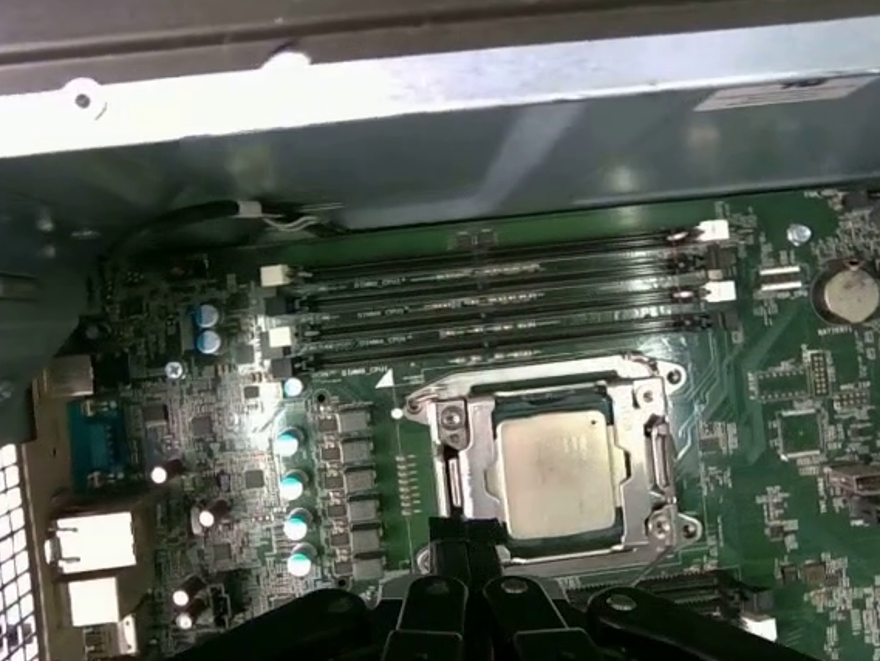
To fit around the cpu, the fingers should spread 3.9 cm.
